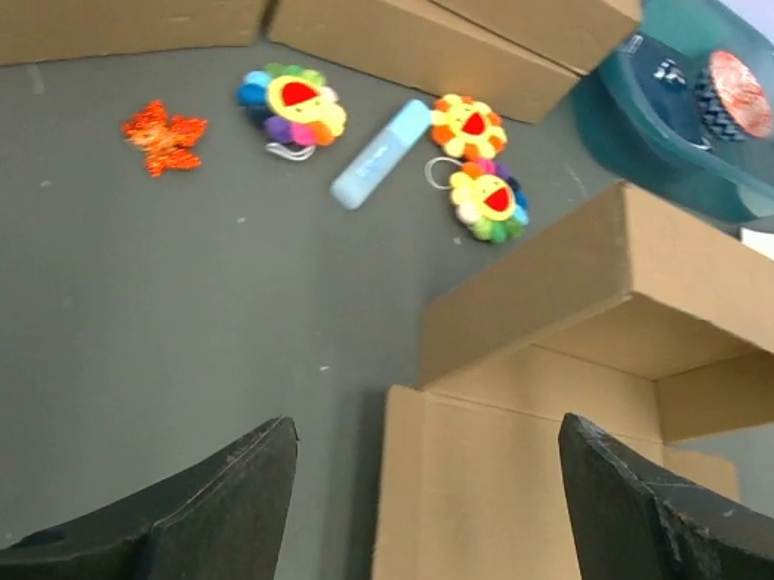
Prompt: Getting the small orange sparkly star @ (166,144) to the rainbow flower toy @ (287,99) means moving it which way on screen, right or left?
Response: right

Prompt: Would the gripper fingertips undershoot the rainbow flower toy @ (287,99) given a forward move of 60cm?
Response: nope

